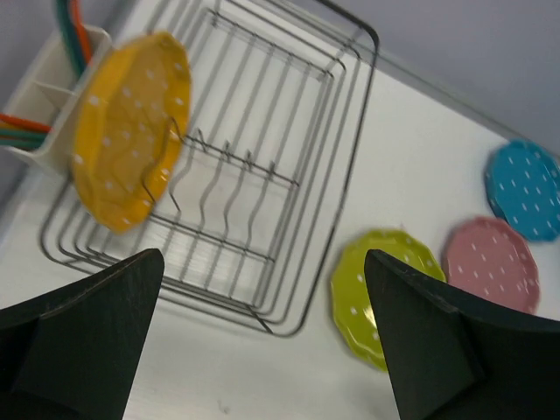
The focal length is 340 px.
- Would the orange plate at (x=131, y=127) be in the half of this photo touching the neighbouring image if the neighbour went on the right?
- No
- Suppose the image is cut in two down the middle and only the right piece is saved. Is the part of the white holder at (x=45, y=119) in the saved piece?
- No
